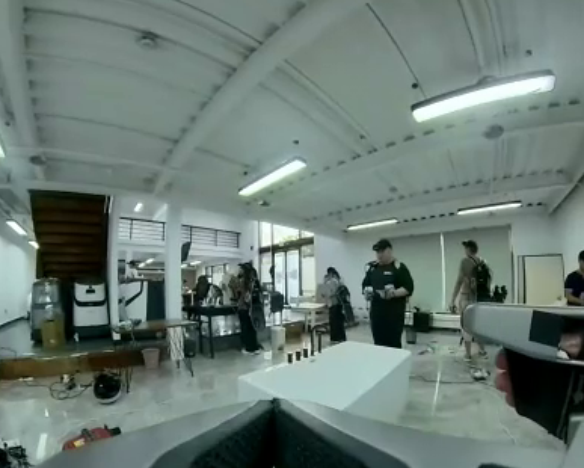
Roughly how far is point (429,104) from point (110,355) in the actual scene? Give it in m. A rough figure will do. Number only.

4.4

distance from point (420,283) to point (292,166)? Give it in m. A rough figure will do. Number only.

4.4

Checking: how far is point (110,355) from my camera right now? Give it in m. A rough figure will do. Number only.

2.2

How far back from the lens is point (292,166)? Give it in m. A rough figure will do. Number only.

2.6

Distance of point (109,231) from the lens? Give it in m. A rough figure will do. Number only.

3.1

Say the depth of point (429,104). Give it in m. A rough figure will do. Number only.

1.6

Looking at this photo, would you say point (420,283) is nearer to the camera than point (100,207)?

No.

